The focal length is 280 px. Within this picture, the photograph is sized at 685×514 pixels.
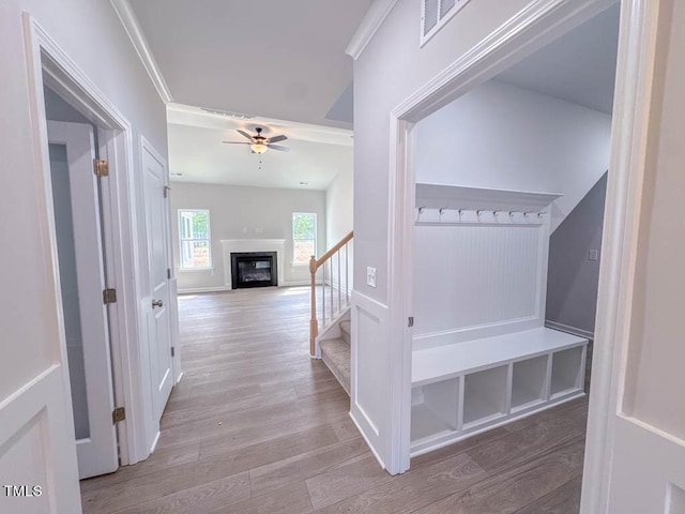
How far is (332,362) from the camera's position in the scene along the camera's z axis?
108 inches

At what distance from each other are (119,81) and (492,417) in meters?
3.12

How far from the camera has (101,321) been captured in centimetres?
152

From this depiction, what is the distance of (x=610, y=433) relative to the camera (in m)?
0.67

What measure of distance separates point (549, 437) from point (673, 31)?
2281mm

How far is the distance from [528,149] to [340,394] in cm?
257

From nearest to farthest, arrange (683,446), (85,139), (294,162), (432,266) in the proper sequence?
(683,446) < (85,139) < (432,266) < (294,162)

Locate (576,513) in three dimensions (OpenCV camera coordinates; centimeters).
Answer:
(116, 127, 138)

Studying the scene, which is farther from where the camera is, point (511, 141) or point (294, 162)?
point (294, 162)

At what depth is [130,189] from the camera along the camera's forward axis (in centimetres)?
157

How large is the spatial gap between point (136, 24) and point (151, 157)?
0.78 metres

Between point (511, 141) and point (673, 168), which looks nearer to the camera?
point (673, 168)

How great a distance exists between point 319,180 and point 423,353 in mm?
5700

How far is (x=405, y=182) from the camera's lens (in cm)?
142

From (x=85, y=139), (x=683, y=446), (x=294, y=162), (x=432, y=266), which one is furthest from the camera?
(x=294, y=162)

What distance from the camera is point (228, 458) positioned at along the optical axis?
1.71m

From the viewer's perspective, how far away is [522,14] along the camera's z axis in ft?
2.59

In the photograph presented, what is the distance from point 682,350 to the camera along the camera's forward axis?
57 centimetres

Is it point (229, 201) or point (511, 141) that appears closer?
point (511, 141)

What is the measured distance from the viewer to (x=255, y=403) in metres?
2.28

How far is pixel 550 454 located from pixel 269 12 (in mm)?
3080

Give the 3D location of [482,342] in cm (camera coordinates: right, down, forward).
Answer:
(116, 71, 231)

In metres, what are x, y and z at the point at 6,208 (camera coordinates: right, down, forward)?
(-0.85, -0.12, 0.70)
